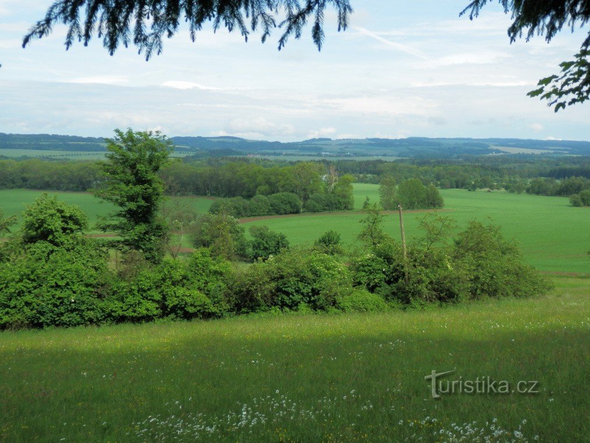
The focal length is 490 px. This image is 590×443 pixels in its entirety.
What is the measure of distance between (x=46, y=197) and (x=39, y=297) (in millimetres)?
6118

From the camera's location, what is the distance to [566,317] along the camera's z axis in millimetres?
16141

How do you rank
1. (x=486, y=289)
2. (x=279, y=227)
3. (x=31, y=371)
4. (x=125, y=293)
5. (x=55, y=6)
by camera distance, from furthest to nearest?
(x=279, y=227) → (x=486, y=289) → (x=125, y=293) → (x=31, y=371) → (x=55, y=6)

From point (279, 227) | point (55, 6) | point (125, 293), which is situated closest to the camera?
point (55, 6)

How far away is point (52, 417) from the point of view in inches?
295

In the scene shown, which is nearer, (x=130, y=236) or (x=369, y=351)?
(x=369, y=351)

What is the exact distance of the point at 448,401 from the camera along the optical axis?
7.22 m

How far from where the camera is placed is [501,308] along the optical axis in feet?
70.3

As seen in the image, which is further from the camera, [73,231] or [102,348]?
[73,231]

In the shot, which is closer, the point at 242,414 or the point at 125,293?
the point at 242,414

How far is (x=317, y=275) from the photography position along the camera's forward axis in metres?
23.9

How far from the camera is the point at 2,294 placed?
70.4 feet

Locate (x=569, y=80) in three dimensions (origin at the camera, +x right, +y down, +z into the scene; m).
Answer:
(4.60, -2.36, 8.23)

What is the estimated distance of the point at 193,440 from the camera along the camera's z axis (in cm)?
627

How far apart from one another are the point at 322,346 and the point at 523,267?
22.6 meters

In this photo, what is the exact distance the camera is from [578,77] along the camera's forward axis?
320 inches

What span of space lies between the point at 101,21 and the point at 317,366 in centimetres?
716

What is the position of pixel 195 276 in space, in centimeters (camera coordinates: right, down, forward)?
(-470, 261, 2339)

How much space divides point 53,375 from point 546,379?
9.48 m

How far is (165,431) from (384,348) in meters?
6.04

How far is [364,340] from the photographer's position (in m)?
13.1

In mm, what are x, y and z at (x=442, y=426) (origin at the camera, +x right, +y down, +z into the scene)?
(1870, 2588, 6227)

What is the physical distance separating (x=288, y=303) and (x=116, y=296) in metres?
8.04
